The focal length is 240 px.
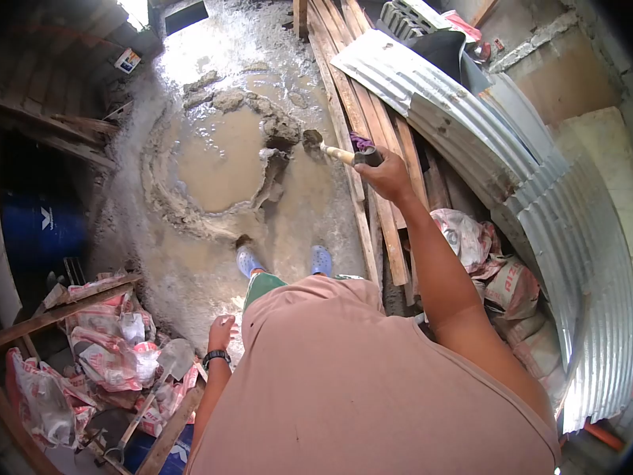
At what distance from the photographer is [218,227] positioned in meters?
1.36

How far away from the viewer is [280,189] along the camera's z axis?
56.14 inches

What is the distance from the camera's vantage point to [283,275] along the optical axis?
1.44 meters

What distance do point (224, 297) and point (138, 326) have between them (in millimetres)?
627

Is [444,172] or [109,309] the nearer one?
[109,309]

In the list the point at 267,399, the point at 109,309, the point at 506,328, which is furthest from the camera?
the point at 506,328

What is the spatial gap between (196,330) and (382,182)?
1520 millimetres

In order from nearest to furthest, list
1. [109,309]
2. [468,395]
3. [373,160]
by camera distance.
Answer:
[468,395]
[373,160]
[109,309]

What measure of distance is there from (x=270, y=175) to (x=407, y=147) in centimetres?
85.0

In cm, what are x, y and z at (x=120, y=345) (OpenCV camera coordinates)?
(-122.2, 66.4, 103.9)

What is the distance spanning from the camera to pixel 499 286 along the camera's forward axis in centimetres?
120.4

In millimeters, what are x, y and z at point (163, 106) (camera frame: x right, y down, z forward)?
(-1133, -1002, 1370)

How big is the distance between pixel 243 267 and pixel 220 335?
807 millimetres

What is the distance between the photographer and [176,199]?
1293mm

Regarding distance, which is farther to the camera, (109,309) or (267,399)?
(109,309)

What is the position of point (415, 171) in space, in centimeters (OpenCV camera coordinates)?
(59.8, -40.1, 134.9)

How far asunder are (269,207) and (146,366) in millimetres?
1362

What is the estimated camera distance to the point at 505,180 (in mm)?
916

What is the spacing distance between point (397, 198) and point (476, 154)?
0.92m

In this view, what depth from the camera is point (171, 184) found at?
4.250 ft

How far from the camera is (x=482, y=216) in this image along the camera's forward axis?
4.748ft

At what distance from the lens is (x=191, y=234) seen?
1.40 metres
